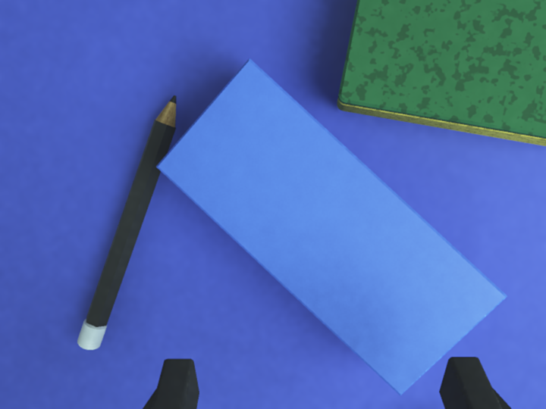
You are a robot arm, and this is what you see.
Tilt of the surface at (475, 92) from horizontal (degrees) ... 0°
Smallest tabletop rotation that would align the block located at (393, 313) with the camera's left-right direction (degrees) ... 43°
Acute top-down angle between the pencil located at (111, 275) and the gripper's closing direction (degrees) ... 68°
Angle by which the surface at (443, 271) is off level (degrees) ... 0°
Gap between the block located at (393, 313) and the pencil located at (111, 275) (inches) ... 0.3 inches
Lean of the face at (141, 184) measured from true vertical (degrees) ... 89°
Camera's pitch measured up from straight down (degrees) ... 8°
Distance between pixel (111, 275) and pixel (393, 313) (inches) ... 4.9 inches
